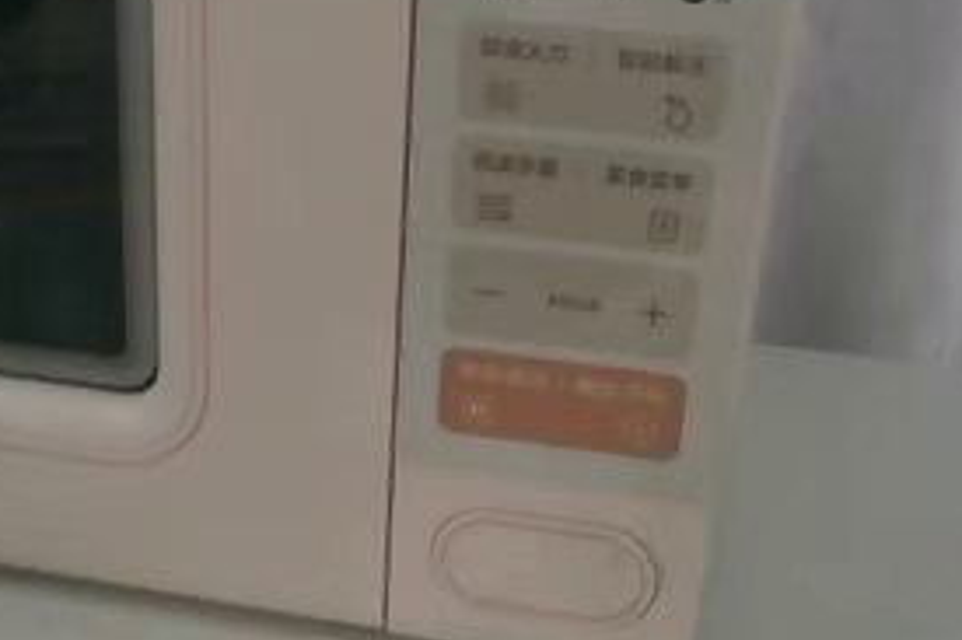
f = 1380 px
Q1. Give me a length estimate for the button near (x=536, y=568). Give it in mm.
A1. 59 mm.

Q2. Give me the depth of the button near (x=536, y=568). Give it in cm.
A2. The camera is 35.3 cm from the button near (x=536, y=568).

